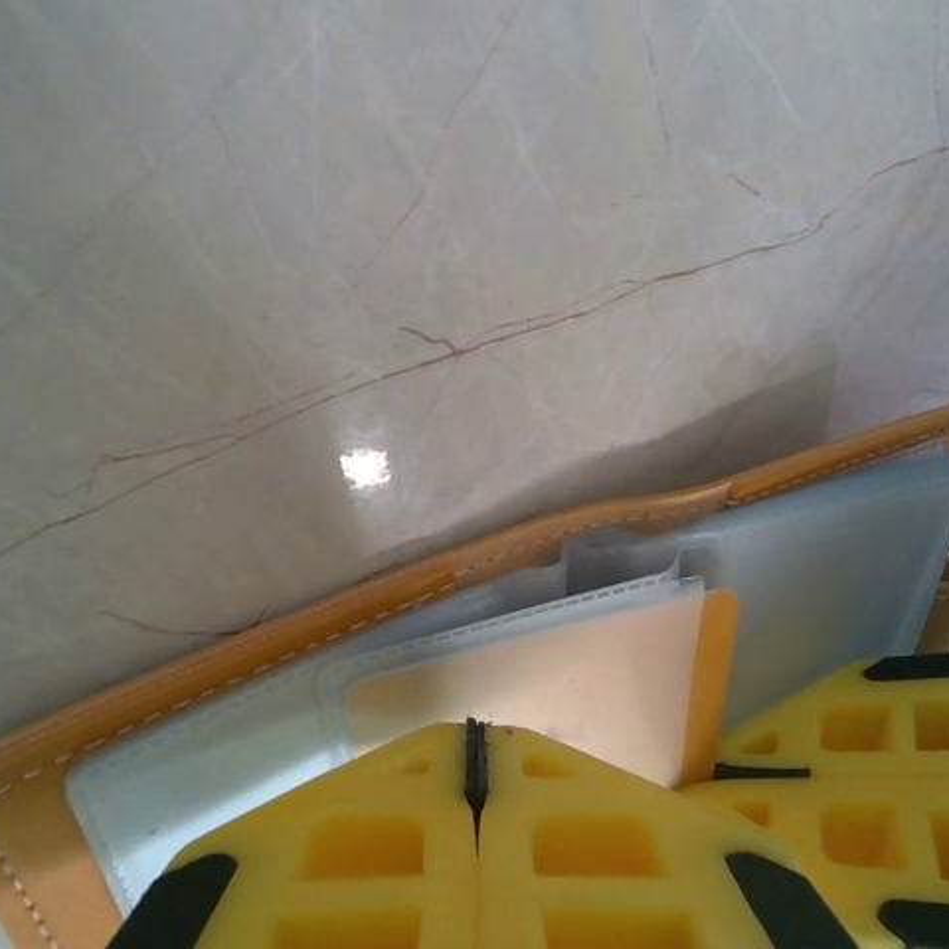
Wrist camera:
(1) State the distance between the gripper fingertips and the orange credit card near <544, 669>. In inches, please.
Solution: 0.6 inches
